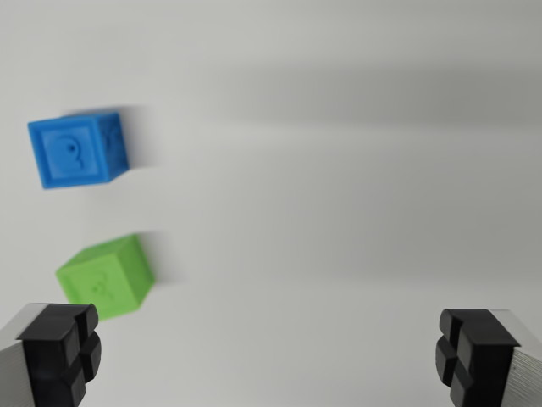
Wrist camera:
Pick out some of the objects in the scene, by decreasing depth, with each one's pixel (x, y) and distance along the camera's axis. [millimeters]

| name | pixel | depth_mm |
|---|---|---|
| green cube block | [115, 276] | 367 |
| blue cube block | [69, 151] | 339 |

